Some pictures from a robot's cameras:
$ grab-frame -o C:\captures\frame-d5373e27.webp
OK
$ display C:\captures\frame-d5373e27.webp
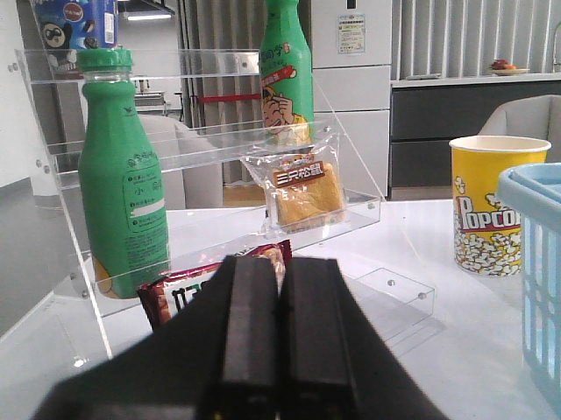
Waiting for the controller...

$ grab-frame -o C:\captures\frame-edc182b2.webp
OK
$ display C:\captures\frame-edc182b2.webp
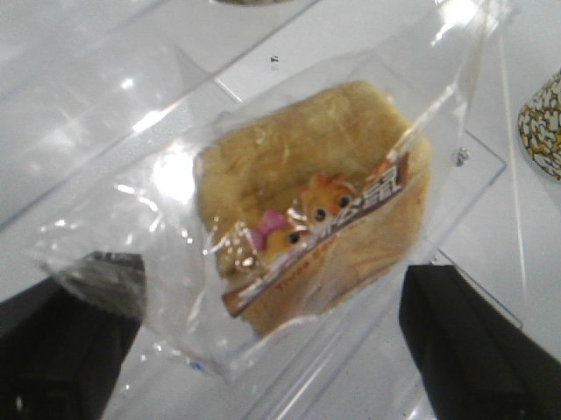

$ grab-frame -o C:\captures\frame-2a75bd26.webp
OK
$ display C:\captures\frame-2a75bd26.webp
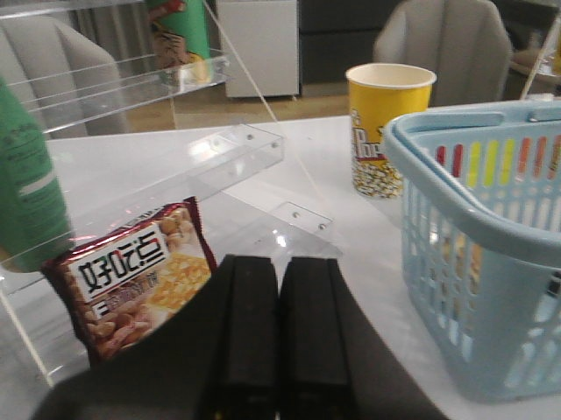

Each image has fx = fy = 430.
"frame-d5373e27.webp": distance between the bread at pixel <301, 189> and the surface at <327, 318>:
40.0 cm
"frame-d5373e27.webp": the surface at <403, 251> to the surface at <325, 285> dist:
61.6 cm
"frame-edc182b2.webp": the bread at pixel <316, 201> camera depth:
14.8 cm
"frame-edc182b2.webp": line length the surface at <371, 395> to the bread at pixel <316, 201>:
17.5 cm
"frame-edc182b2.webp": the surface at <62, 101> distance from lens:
32.2 cm
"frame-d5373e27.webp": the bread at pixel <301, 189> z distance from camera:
48.5 cm
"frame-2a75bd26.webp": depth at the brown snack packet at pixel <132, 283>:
37.0 cm
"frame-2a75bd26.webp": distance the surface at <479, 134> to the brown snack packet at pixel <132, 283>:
36.3 cm
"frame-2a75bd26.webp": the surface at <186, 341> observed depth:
7.7 cm
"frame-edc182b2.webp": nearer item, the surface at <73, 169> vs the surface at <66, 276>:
The surface at <66, 276>
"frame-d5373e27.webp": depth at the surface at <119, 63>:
33.3 cm
